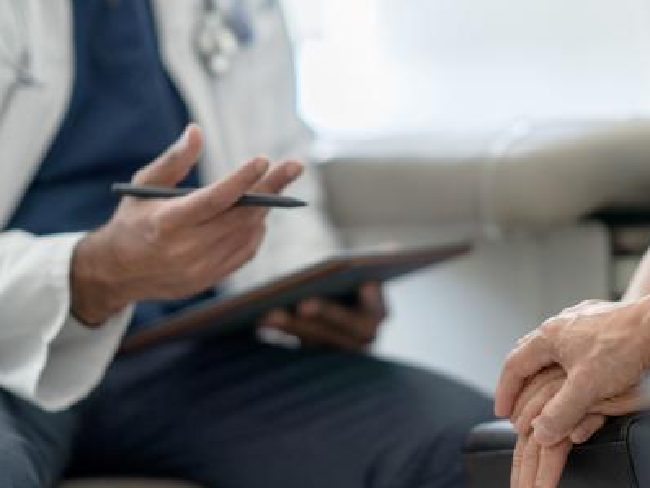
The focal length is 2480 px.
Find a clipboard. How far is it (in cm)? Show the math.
Pixel: (289, 294)
Edges: (123, 343), (469, 242)
Size in the image = √((469 - 123)² + (343 - 242)²) = 360 px
Physical size ≈ 27.6 cm
Distance = focal length × physical size / size in the image = 2480 × 27.6 / 360 = 190.1 cm
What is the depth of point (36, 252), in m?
1.83
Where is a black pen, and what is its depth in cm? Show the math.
Pixel: (183, 191)
Edges: (111, 188), (304, 203)
Size in the image = √((304 - 111)² + (203 - 188)²) = 194 px
Physical size ≈ 13.7 cm
Distance = focal length × physical size / size in the image = 2480 × 13.7 / 194 = 175.1 cm
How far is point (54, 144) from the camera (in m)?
2.00
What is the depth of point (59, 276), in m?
1.81
